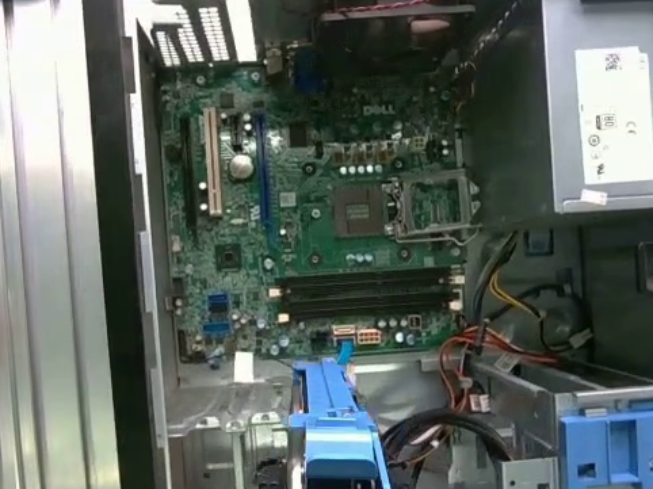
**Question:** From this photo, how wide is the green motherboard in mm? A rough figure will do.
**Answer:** 247

